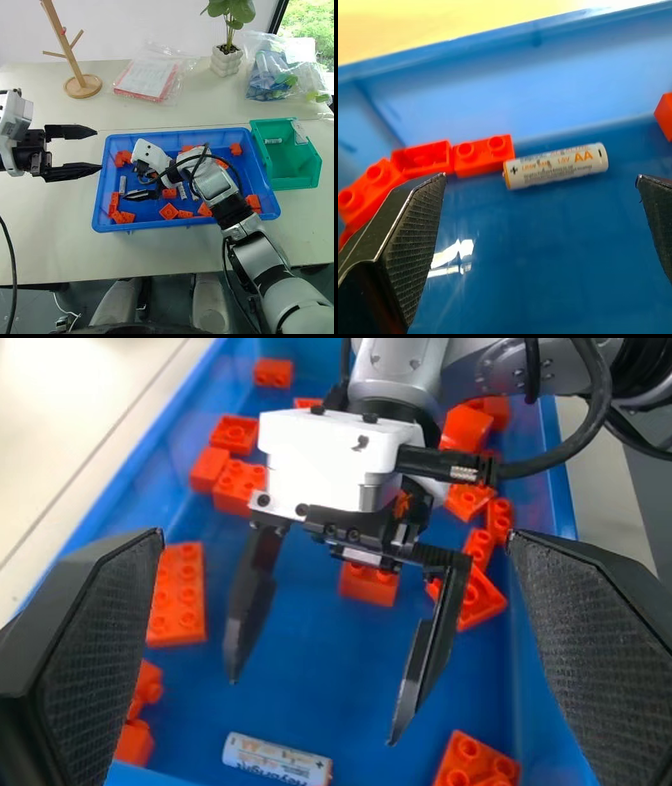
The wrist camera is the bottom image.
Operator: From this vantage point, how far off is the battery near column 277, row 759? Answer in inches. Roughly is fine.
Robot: 9 inches from the camera.
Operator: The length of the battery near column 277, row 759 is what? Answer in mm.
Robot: It's about 49 millimeters long.
